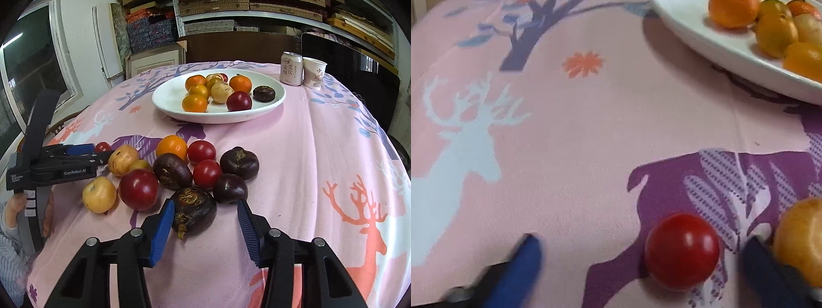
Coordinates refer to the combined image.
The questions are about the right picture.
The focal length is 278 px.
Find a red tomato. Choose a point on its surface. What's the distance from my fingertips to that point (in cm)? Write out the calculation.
Where the fingertips would meet: at (640, 238), depth ≈ 13.1 cm
Red tomato: at (682, 252), depth ≈ 9.3 cm
Forward = object depth − fingertip depth = 9.3 − 13.1 = -3.8 cm
Right of the fingertips ≈ 1.5 cm
Down from the fingertips ≈ -0.4 cm
Total distance = √(forward² + right² + down²) = √((-3.8)² + 1.5² + (-0.4)²) = 4.1 cm
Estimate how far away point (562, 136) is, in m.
0.156
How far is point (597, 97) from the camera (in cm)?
17.5
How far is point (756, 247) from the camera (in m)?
0.104
